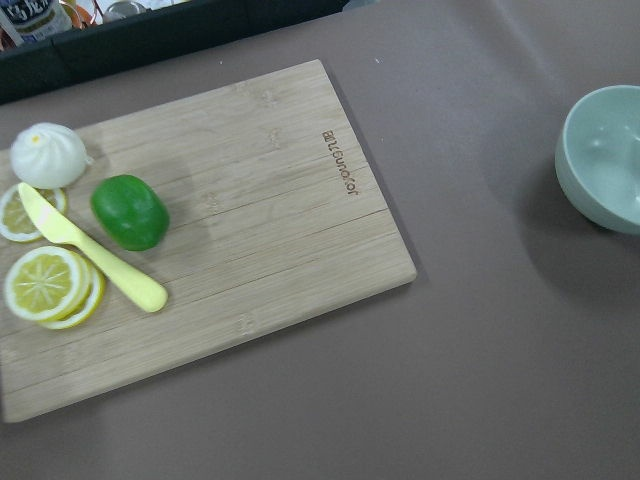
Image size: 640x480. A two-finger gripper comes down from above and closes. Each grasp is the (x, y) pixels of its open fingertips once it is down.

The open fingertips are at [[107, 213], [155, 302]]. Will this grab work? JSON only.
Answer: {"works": false, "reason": "finger_hits_object"}

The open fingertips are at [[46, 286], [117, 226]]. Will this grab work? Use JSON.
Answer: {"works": false, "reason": "finger_hits_object"}

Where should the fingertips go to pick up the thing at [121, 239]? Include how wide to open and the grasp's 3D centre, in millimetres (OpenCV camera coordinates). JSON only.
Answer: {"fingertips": [[101, 248], [169, 192]], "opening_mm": 70, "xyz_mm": [-150, -19, 381]}

